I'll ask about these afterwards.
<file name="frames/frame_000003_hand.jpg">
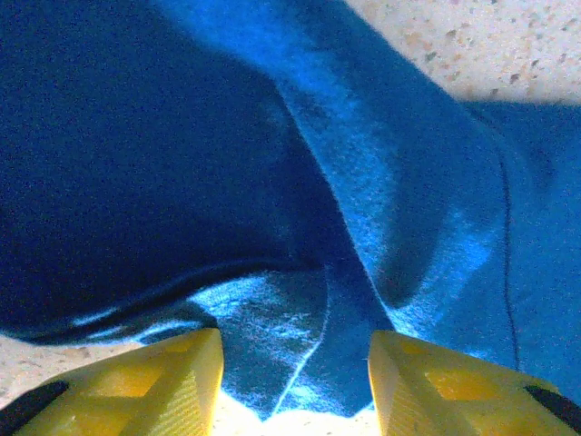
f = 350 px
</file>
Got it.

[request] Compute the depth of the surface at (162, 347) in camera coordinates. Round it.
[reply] 8 centimetres
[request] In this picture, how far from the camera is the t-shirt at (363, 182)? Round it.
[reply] 9 centimetres
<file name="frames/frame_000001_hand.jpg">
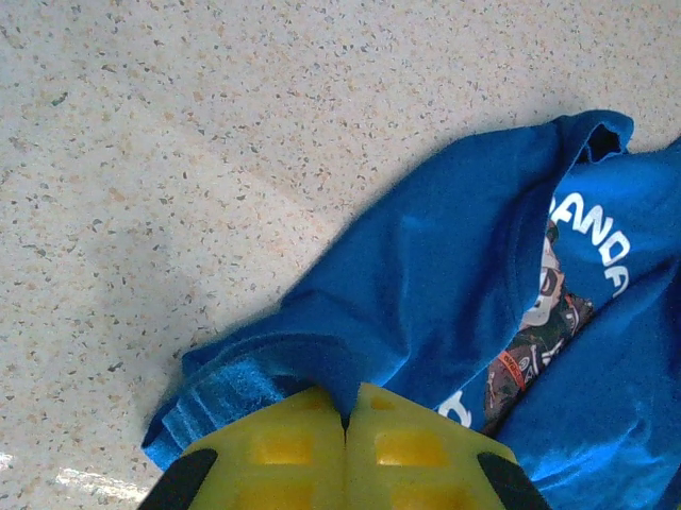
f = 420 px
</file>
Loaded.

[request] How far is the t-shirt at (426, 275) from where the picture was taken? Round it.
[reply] 25 centimetres
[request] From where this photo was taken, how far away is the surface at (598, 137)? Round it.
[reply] 28 centimetres
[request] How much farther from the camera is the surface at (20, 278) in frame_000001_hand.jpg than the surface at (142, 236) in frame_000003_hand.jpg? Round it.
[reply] 9 centimetres
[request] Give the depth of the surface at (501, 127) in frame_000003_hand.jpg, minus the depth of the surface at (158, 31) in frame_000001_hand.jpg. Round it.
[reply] -9 centimetres
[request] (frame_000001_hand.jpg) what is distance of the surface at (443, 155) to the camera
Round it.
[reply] 25 centimetres
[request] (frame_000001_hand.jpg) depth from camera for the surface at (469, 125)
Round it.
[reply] 27 centimetres
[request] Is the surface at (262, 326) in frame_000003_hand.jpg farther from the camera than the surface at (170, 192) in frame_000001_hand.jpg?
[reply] no
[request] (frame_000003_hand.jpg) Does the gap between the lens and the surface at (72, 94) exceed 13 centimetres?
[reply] no
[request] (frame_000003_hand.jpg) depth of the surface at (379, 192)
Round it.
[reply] 9 centimetres
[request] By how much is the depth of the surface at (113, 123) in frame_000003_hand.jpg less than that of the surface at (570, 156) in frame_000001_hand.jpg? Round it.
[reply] 20 centimetres
